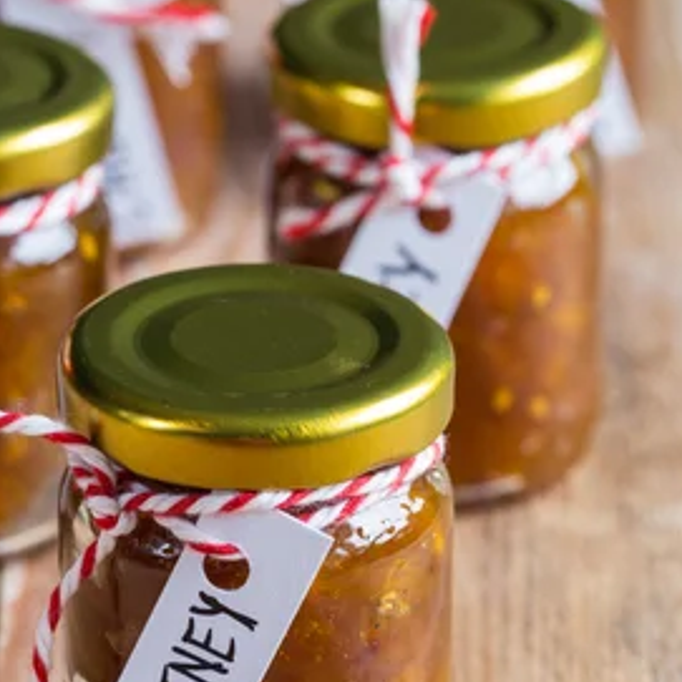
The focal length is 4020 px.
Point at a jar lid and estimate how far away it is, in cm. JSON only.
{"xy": [257, 378], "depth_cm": 46.6}
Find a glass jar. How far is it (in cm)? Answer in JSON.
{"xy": [358, 610], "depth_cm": 46.5}
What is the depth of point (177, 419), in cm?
45.6
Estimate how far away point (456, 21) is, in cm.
56.1
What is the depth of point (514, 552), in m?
0.55
